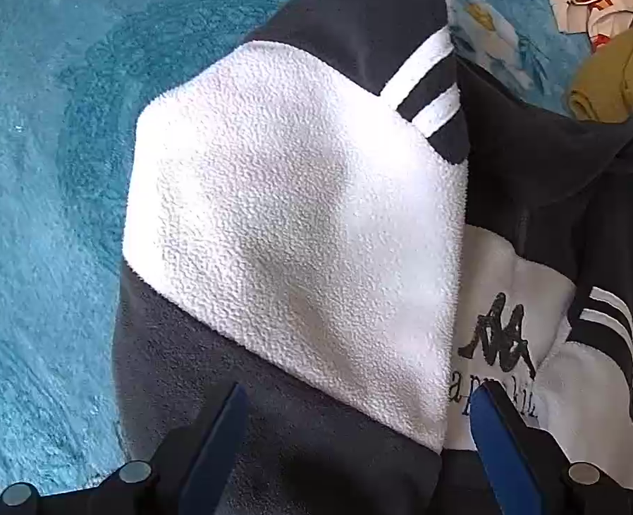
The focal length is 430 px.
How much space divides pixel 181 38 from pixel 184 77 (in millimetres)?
26

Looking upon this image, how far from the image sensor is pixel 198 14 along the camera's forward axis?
216 millimetres

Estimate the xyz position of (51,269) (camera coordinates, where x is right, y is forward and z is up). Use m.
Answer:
(-0.122, 0.172, -0.005)

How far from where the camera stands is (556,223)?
24.9 cm

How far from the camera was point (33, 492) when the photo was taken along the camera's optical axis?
0.216ft

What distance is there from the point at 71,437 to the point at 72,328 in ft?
0.167

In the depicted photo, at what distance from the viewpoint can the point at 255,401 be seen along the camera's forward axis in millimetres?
145

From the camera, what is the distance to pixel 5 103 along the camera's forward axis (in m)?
0.168

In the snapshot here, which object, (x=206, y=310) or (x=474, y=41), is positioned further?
(x=474, y=41)

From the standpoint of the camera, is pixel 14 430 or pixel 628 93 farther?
pixel 628 93

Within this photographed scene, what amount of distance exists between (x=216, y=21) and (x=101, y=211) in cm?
12.6

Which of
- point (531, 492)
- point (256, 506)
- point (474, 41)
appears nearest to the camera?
point (531, 492)

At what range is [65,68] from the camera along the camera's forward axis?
0.600ft

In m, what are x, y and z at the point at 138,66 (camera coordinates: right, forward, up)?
(-0.095, 0.199, 0.100)

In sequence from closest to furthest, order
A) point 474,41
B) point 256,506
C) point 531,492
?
1. point 531,492
2. point 256,506
3. point 474,41

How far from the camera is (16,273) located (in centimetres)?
16.5

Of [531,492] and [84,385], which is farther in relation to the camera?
[84,385]

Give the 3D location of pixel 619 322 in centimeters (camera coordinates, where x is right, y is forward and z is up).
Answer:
(20.3, 23.7, -4.4)

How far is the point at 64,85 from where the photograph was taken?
0.182 m

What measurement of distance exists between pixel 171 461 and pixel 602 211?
12.03 inches

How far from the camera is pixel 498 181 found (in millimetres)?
224

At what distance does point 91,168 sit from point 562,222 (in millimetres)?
278

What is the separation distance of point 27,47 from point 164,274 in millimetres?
160
